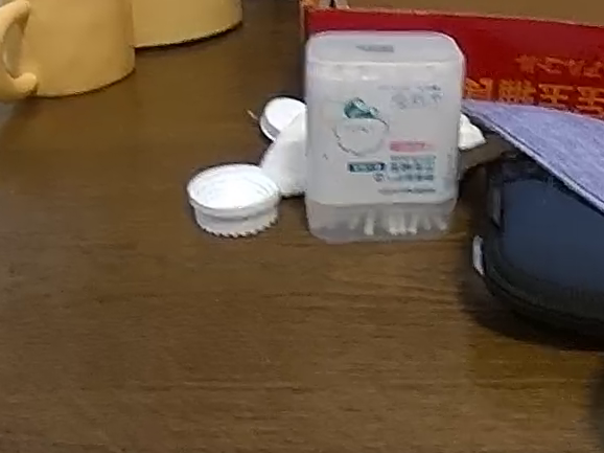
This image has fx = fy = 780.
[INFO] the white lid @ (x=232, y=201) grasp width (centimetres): 3.9
